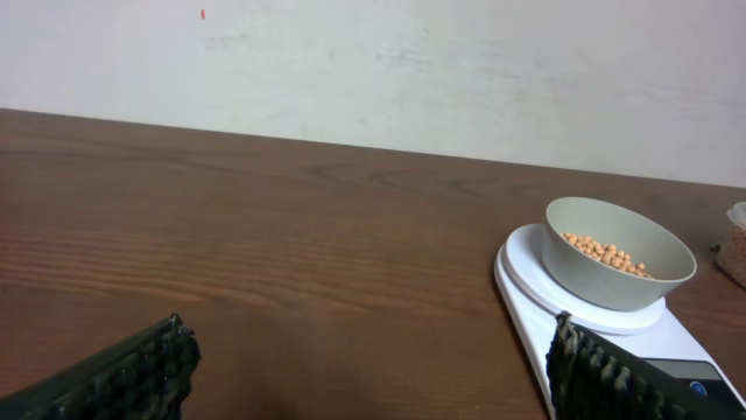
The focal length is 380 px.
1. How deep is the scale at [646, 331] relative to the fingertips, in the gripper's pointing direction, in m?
Around 0.167 metres to go.
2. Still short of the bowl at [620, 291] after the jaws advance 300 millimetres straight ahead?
No
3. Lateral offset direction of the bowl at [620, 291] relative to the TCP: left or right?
The bowl at [620, 291]? right.
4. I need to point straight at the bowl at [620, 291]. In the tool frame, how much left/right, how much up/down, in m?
The gripper should go 0.189 metres right and 0.110 metres down.
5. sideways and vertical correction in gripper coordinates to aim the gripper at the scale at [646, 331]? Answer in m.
It's 0.227 metres right and 0.157 metres down.
